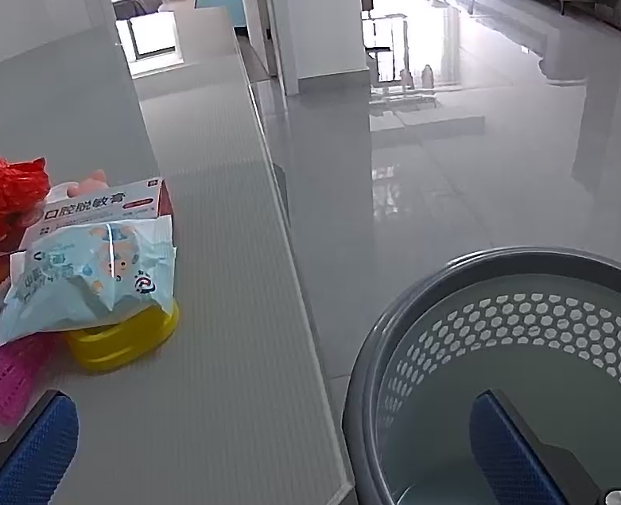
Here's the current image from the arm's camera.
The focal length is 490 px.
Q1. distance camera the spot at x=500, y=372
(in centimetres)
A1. Depth: 37.8 centimetres.

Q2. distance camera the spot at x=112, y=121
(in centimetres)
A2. Depth: 53.6 centimetres.

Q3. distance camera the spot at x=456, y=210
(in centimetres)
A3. Depth: 156.0 centimetres.

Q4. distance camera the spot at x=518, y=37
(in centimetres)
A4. Depth: 303.0 centimetres.

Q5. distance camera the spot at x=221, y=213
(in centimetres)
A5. Depth: 36.0 centimetres.

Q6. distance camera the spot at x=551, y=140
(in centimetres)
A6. Depth: 188.0 centimetres.

